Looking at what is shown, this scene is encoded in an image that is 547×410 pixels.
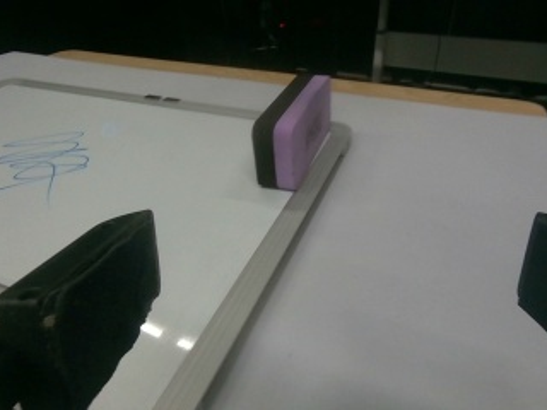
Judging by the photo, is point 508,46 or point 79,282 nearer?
point 79,282

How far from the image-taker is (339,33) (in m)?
1.78

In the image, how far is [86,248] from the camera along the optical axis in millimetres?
71

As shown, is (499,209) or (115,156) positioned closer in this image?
(499,209)

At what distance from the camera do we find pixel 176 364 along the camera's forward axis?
0.562ft

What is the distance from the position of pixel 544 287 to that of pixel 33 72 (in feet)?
2.15

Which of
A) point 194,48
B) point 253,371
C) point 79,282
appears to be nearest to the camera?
point 79,282

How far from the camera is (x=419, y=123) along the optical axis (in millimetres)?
361

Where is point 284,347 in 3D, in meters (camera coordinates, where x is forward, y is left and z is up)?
(0.180, -0.006, -0.069)

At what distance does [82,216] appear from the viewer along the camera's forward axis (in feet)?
0.86

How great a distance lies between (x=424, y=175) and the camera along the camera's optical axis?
288 millimetres

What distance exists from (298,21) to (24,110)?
1683 millimetres

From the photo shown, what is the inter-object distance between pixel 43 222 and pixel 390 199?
240 millimetres

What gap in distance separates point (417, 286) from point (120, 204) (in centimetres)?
20.5

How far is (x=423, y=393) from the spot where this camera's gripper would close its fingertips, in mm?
101

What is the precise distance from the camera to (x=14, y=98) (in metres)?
0.44

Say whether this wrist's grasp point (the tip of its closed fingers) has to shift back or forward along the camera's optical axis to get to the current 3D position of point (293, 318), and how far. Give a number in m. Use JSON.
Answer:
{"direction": "forward", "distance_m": 0.082}

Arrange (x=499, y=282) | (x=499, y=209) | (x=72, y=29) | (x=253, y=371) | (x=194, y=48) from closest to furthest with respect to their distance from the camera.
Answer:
(x=253, y=371)
(x=499, y=282)
(x=499, y=209)
(x=72, y=29)
(x=194, y=48)

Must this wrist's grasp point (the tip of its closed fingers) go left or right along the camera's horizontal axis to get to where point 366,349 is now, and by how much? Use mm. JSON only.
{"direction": "right", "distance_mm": 28}

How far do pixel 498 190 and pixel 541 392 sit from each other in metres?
0.15

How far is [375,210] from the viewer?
25.8 centimetres

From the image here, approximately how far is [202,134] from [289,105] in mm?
113

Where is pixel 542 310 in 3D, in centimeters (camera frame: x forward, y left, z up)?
(7.9, -6.1, -2.4)

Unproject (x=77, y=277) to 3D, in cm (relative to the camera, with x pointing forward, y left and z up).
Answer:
(6.3, 3.2, -1.2)

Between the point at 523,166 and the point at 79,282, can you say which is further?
the point at 523,166

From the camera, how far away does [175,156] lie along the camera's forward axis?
318mm

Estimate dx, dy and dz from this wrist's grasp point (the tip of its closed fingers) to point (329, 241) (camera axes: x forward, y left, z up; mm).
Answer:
(125, -19, -17)
